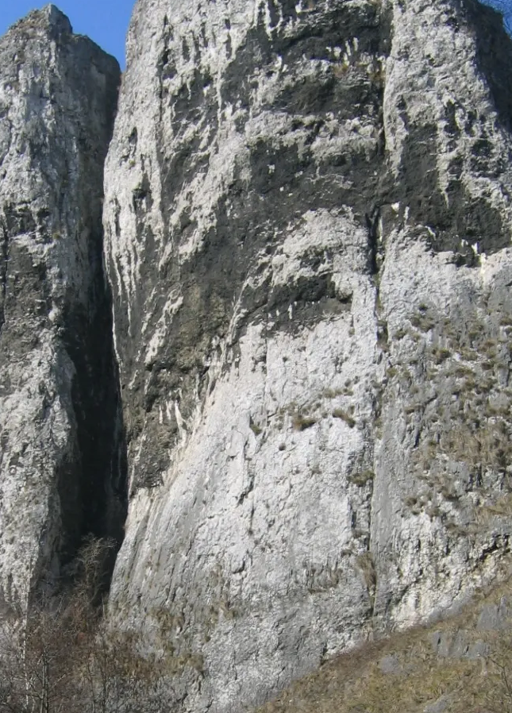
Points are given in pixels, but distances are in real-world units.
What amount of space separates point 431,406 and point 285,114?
34.1 feet

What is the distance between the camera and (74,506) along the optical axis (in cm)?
3681

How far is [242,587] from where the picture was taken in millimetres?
28982

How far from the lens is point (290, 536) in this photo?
28727 mm

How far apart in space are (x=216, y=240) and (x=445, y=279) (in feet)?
25.7

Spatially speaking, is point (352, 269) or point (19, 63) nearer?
point (352, 269)

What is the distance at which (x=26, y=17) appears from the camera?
44.8 meters

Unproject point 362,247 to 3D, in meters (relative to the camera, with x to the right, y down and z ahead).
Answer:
(2.76, -2.82, 31.11)

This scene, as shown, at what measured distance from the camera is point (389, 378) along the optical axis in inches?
1146

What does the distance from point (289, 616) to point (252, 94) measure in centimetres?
1544

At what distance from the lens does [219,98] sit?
118 ft

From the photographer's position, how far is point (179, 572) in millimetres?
30688

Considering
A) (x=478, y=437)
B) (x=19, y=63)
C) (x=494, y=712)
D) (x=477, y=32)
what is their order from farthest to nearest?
1. (x=19, y=63)
2. (x=477, y=32)
3. (x=478, y=437)
4. (x=494, y=712)

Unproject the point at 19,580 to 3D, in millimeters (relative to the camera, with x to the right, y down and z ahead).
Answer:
(-7210, 6828, 35425)

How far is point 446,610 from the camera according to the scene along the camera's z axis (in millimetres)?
25392

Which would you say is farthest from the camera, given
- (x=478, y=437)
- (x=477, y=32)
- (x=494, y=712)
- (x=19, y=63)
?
(x=19, y=63)

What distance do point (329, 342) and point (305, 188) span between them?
15.6 ft

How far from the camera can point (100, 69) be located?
44.6 metres

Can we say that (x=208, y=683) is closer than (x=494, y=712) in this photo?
No

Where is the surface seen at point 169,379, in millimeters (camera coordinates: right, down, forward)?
(-2572, 674, 35047)

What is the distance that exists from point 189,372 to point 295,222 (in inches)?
216

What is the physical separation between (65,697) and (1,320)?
69.0 ft

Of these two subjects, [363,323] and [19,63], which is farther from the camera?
[19,63]
